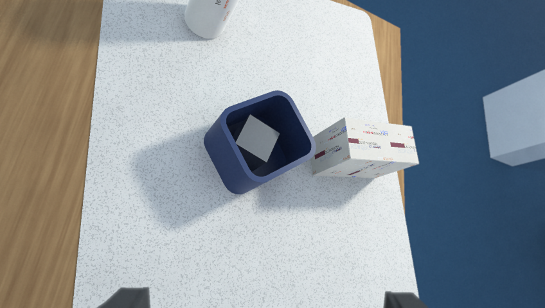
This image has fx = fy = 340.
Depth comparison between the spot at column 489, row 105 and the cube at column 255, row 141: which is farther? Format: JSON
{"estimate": "spot at column 489, row 105"}

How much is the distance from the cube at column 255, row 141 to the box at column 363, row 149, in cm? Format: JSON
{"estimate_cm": 12.7}

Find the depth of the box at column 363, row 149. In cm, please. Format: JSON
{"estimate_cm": 39.9}

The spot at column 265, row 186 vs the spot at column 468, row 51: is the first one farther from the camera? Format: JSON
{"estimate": false}

